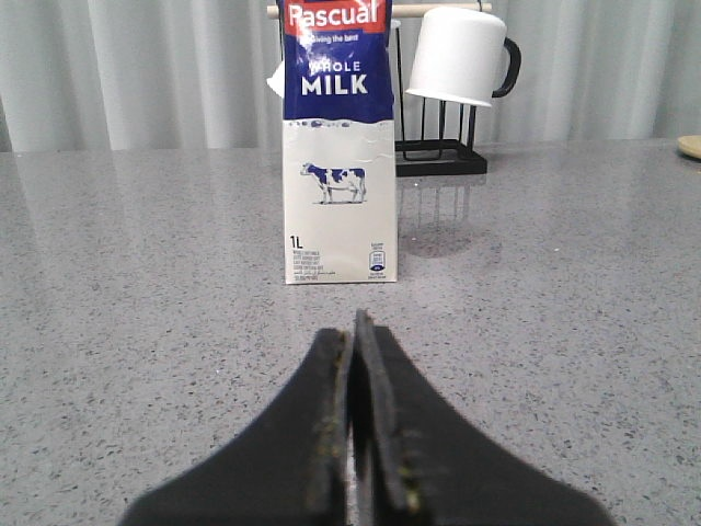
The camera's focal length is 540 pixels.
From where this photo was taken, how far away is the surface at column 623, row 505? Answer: around 7.6 in
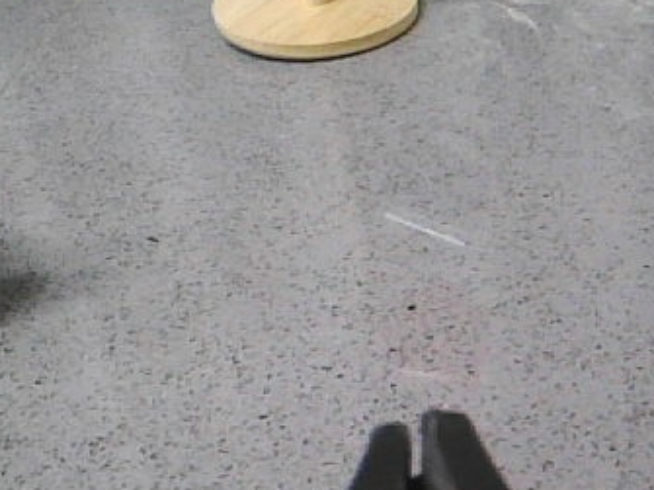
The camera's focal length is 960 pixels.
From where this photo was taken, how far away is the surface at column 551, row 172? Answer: around 16.9 in
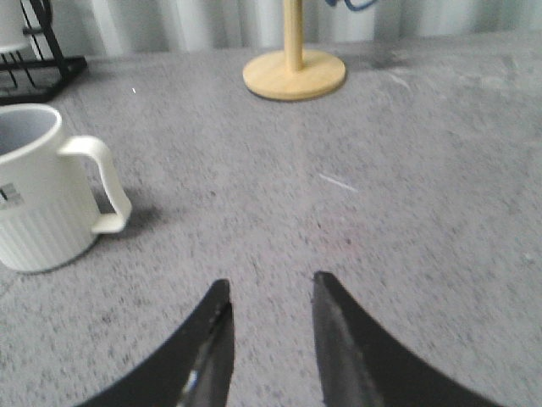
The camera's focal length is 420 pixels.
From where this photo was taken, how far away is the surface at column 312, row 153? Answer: around 15.3 in
